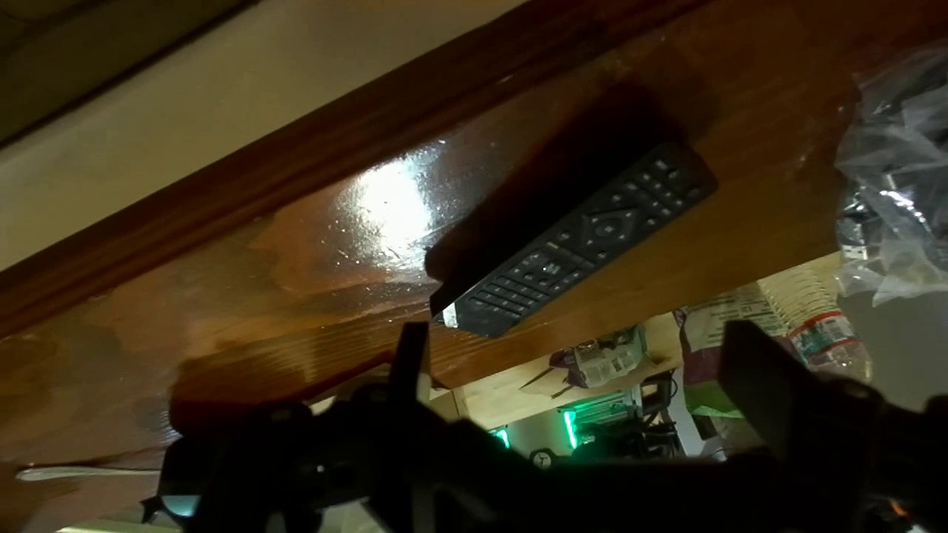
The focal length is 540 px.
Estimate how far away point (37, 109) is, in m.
0.586
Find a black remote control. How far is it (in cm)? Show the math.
Position in the image: (569, 244)
Endpoints: (447, 326), (700, 159)
Span in the image = √((700 - 447)² + (326 - 159)²) = 303 px
Real span ≈ 15.9 cm
Distance = focal length · real span / span in the image = 540 · 15.9 / 303 = 28.3 cm
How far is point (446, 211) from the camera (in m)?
0.274
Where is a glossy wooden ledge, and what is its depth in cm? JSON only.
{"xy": [310, 281], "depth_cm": 30.0}
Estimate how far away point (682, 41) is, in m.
0.220
